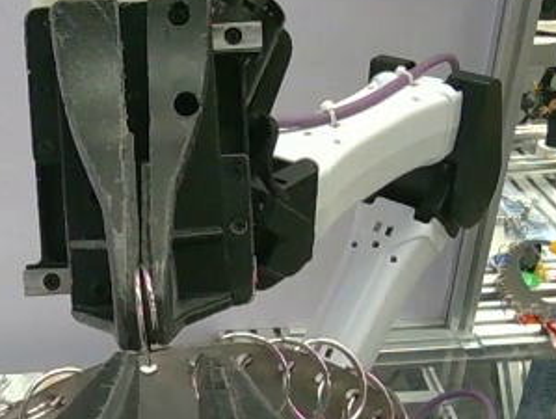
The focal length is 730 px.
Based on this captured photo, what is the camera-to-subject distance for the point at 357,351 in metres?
0.551

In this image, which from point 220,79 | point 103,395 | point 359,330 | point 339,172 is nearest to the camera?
point 103,395

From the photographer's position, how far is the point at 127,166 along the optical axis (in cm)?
19.4

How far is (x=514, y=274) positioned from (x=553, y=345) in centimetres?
13.5

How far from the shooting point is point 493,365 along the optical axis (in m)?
0.868

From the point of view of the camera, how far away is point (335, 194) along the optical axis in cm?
43.7

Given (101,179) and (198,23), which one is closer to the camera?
(101,179)

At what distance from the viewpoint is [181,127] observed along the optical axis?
0.681 feet

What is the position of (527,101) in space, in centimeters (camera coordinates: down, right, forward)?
(-18.1, 42.2, 132.7)

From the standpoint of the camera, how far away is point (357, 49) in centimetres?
75.1

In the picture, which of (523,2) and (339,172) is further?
(523,2)

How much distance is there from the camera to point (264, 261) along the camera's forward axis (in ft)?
1.184

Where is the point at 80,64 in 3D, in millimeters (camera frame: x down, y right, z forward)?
(-44, -59, 217)

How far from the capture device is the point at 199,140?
9.12 inches

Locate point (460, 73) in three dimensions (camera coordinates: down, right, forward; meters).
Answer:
(-0.094, 0.126, 0.543)

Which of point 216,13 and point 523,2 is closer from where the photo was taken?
point 216,13

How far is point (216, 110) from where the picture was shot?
0.237 metres

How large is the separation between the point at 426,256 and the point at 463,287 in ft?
1.131

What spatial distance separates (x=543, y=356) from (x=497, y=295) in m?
0.117

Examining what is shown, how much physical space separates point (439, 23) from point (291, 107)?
16.3cm

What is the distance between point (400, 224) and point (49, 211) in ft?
1.201

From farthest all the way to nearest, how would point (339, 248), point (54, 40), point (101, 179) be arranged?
point (339, 248) > point (54, 40) > point (101, 179)

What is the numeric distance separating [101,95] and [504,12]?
24.00 inches
